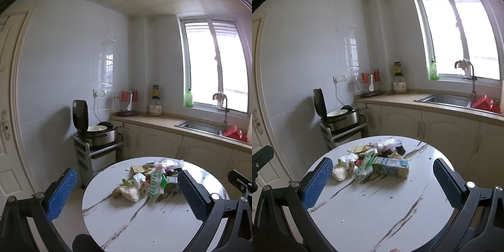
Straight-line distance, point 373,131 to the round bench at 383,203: 1014 mm.
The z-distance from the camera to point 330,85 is 1119 mm.
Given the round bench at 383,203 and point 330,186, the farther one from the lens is point 330,186.
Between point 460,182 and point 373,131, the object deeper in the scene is point 373,131.
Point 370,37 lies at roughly 1237 mm from the camera.
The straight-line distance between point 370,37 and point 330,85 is 819 mm.
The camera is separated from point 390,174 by 352 mm.
